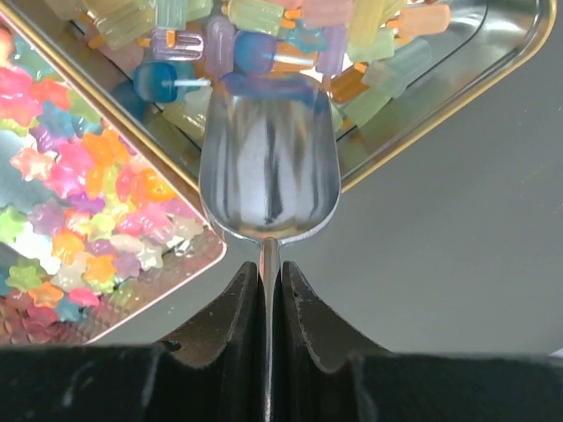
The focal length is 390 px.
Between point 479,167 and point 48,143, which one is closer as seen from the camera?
point 48,143

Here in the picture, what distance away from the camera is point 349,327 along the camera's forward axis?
0.085 meters

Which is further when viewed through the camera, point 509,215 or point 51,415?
point 509,215

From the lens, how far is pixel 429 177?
0.278m

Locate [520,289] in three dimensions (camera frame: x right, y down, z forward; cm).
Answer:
(22.1, 7.2, 36.0)

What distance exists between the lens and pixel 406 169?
27.2 centimetres

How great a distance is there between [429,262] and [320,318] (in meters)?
0.260

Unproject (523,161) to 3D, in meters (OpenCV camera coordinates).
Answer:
(0.175, -0.036, 0.283)

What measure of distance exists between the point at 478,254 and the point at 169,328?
0.863ft

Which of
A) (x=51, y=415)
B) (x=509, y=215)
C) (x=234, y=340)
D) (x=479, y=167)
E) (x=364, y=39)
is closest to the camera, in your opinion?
(x=51, y=415)

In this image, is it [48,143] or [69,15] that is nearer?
[69,15]

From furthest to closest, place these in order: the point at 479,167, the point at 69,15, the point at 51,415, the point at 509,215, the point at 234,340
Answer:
the point at 509,215 → the point at 479,167 → the point at 69,15 → the point at 234,340 → the point at 51,415

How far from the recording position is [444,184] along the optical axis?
0.284 m

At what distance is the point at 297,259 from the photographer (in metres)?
0.299

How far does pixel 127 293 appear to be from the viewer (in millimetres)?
267

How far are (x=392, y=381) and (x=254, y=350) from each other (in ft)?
0.230

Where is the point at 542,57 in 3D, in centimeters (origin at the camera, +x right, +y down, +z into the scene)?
(16.2, -9.5, 24.3)

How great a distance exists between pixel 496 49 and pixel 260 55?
0.118m

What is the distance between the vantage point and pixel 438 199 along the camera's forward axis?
29.0 cm

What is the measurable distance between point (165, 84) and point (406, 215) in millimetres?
191

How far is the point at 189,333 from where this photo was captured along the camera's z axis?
0.263ft

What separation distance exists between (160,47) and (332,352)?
0.180 metres

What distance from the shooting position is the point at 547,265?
34.8 cm
